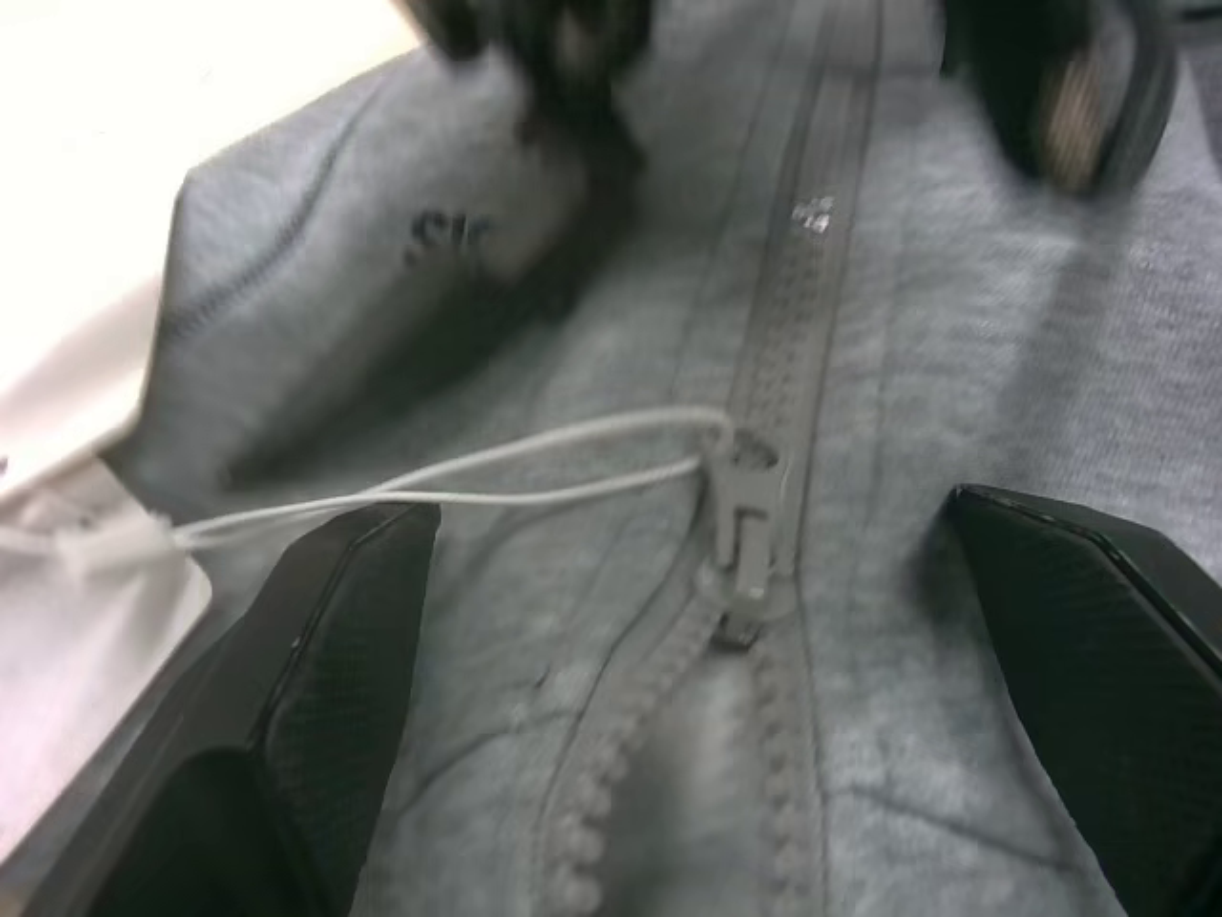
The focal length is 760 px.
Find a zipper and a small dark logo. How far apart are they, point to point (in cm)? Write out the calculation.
Zipper: at (728, 597), depth ≈ 9.0 cm
Small dark logo: at (461, 234), depth ≈ 12.7 cm
Offset across the image ≈ 6.7 cm
Depth offset = 12.7 − 9.0 = 3.7 cm
Straight-line distance = √(offset across the image² + depth offset²) = √(6.7² + 3.7²) = 7.7 cm
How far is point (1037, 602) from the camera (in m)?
0.082
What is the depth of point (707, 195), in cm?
13.0
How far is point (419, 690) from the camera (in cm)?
8.9
